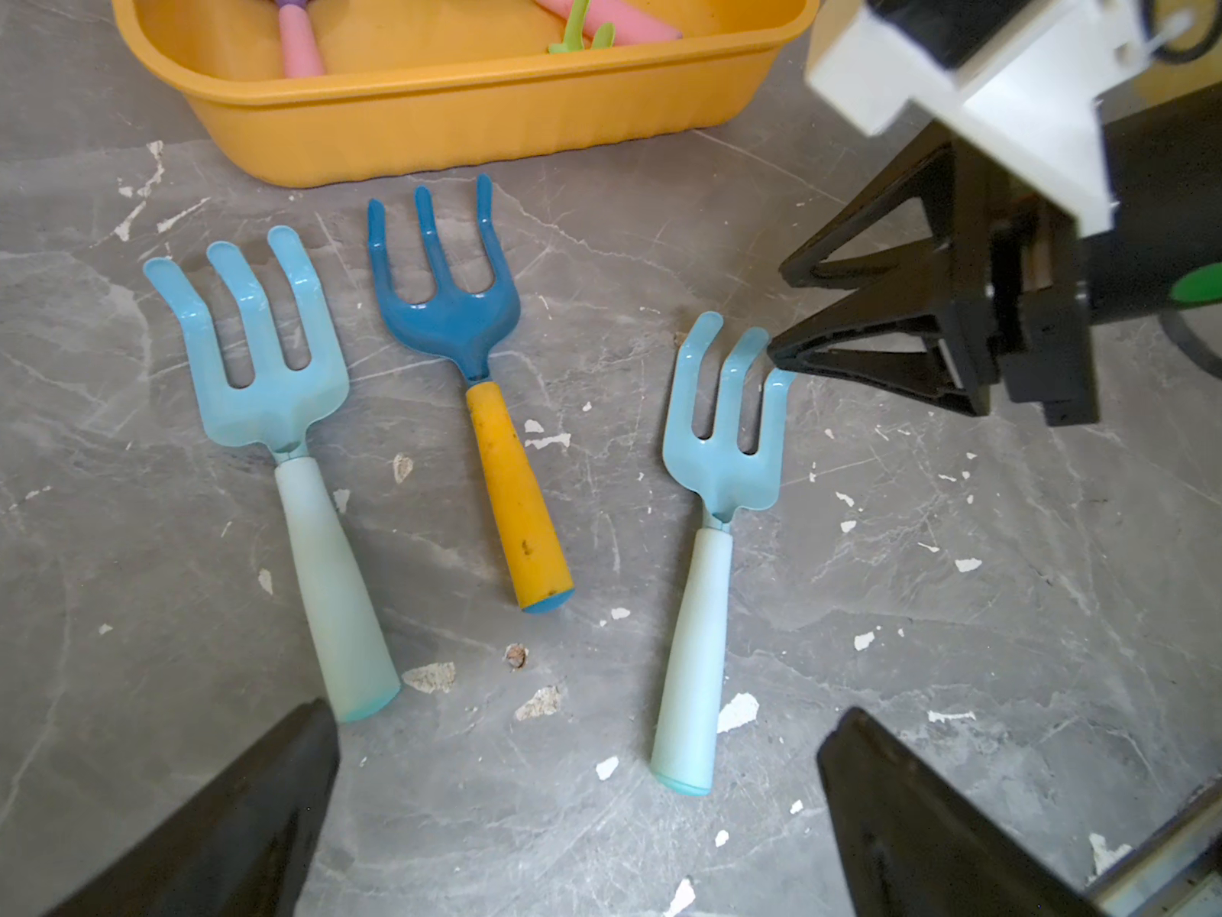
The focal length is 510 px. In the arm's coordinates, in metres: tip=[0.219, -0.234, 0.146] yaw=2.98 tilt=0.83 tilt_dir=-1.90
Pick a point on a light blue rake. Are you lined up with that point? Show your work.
Light blue rake: pixel (713, 556)
Going straight down, the gripper lands at: (516, 681)
Offset right in the picture ≈ 0.090 m
Offset up in the picture ≈ 0.050 m
Picture right, in the arm's axes = (cos(yaw), sin(yaw)) = (cos(2.98), sin(2.98)) = (-0.987, 0.161)
Picture up, in the arm's axes = (-sin(yaw), cos(yaw)) = (-0.161, -0.987)
Move = offset right · picture right + offset up · picture up = 0.090 · (-0.987, 0.161) + 0.050 · (-0.161, -0.987) = (-0.097, -0.035) m
Goal = tip + move = (0.219, -0.234) + (-0.097, -0.035) = (0.122, -0.269) m
Length of the move = √((-0.097)² + (-0.035)²) = 0.103 m
Lined up (within 0.02 m)? 0.103 ≥ 0.02, so no
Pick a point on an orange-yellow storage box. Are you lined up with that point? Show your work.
Orange-yellow storage box: pixel (482, 118)
Going straight down, the gripper lands at: (516, 681)
Offset right in the picture ≈ -0.028 m
Offset up in the picture ≈ 0.252 m
Picture right, in the arm's axes = (cos(yaw), sin(yaw)) = (cos(2.98), sin(2.98)) = (-0.987, 0.161)
Picture up, in the arm's axes = (-sin(yaw), cos(yaw)) = (-0.161, -0.987)
Move = offset right · picture right + offset up · picture up = -0.028 · (-0.987, 0.161) + 0.252 · (-0.161, -0.987) = (-0.013, -0.253) m
Goal = tip + move = (0.219, -0.234) + (-0.013, -0.253) = (0.206, -0.487) m
Length of the move = √((-0.013)² + (-0.253)²) = 0.253 m
Lined up (within 0.02 m)? 0.253 ≥ 0.02, so no
